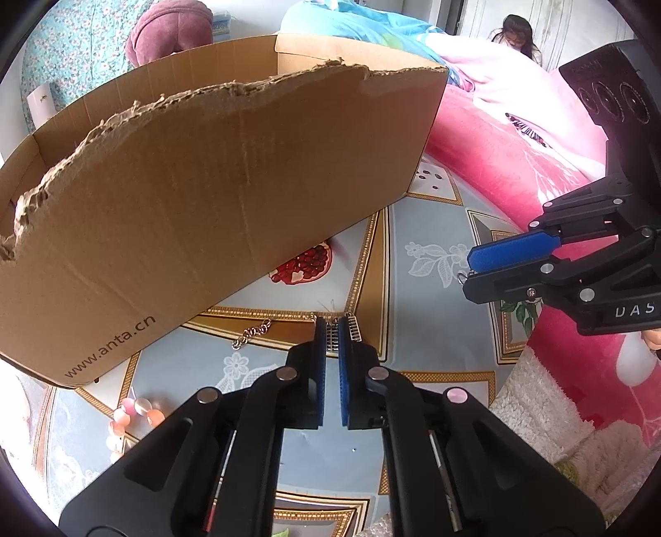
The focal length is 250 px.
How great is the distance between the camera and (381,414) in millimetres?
68

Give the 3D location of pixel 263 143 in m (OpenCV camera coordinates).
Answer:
(-0.025, -0.043, 0.082)

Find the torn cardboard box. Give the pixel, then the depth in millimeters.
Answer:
[206, 186], 78 millimeters

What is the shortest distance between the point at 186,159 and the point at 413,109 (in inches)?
4.82

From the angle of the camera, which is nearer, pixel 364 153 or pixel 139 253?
pixel 139 253

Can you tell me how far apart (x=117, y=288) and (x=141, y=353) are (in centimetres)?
5.8

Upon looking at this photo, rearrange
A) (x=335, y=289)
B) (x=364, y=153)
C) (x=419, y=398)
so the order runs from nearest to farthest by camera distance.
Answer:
1. (x=419, y=398)
2. (x=364, y=153)
3. (x=335, y=289)

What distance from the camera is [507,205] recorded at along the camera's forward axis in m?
0.244

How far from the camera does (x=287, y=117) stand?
80 millimetres

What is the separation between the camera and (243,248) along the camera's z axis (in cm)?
11.7

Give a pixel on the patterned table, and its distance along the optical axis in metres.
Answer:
(417,330), 0.135 metres

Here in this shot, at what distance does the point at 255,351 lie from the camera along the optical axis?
12.0 cm

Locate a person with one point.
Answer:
(514,29)

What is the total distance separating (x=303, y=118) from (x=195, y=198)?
0.050 m

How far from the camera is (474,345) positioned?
0.429ft

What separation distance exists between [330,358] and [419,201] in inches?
5.87

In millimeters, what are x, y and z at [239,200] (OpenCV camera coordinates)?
(-37, -25, 95)

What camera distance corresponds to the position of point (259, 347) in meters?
0.122

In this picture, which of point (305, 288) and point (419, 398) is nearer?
point (419, 398)

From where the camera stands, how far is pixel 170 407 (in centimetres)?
9.5
